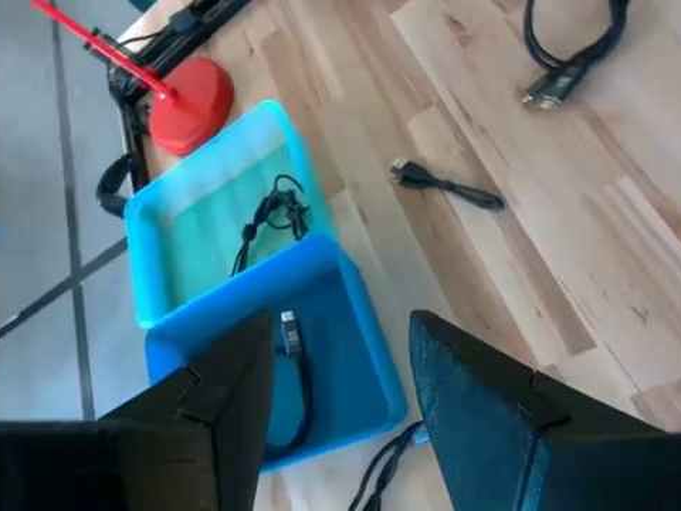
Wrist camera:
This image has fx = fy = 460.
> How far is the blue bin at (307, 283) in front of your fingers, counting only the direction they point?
Approximately 37.2cm.
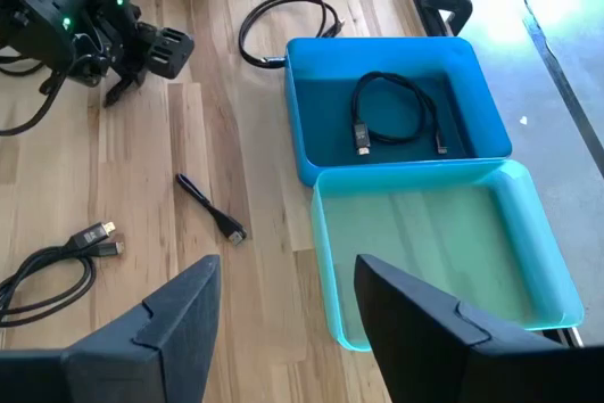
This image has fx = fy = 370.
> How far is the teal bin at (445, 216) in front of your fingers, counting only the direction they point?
Approximately 33.7cm.
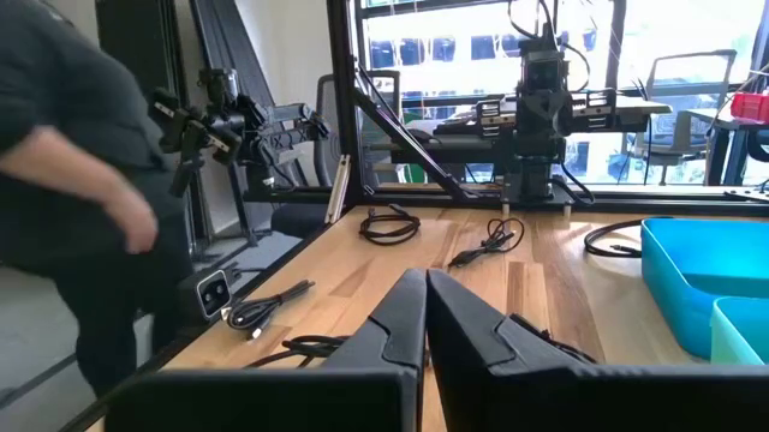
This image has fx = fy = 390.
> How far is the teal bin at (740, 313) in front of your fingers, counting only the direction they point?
Approximately 16.6cm.
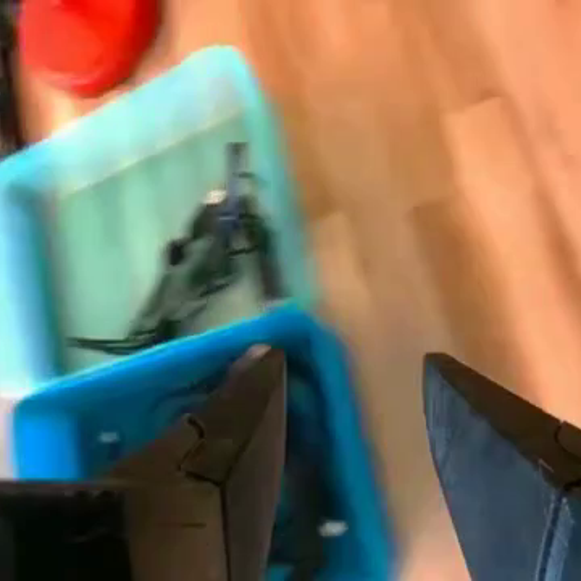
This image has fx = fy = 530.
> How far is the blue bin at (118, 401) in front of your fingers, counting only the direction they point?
Approximately 27.4cm.
